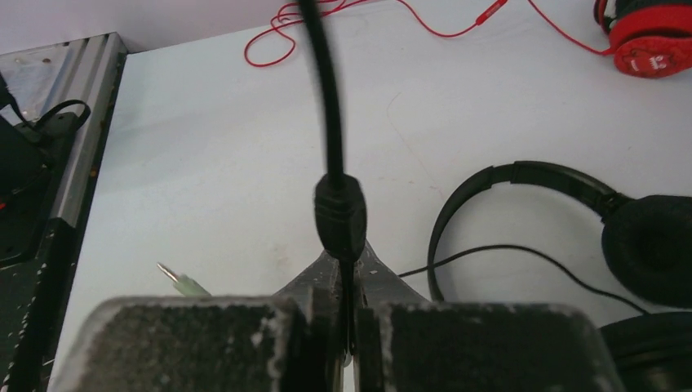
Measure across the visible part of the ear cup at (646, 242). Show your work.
Real span: about 6.4 cm
Endpoints: (646, 197), (646, 299)
Span in the image = 299 - 197 = 102 px
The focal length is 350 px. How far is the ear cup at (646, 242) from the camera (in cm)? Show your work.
Distance from the camera = focal length * real span / span in the image = 350 * 6.4 / 102 = 22.0 cm
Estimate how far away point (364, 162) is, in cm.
33.3
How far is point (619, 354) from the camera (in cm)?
16.8
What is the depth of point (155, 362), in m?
0.031
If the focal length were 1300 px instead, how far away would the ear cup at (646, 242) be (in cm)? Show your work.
Distance from the camera = focal length * real span / span in the image = 1300 * 6.4 / 102 = 81.6 cm
